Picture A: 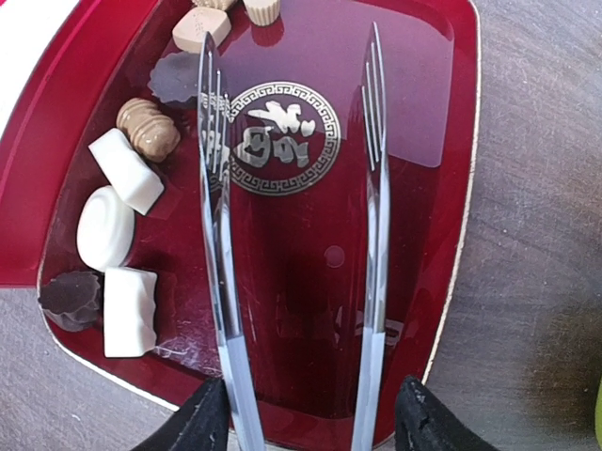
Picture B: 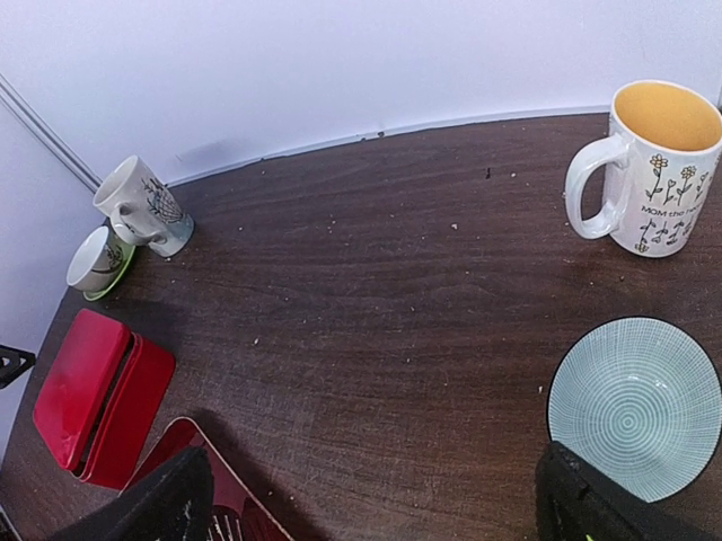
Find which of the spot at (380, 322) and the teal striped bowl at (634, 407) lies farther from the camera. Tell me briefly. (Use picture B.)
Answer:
Farther: the spot at (380, 322)
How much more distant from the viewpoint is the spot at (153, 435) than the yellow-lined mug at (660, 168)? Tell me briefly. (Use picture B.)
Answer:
6.4 in, approximately.
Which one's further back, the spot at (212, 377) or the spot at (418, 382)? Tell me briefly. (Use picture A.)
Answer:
Farther: the spot at (212, 377)
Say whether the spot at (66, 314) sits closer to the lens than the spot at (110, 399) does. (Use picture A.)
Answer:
yes
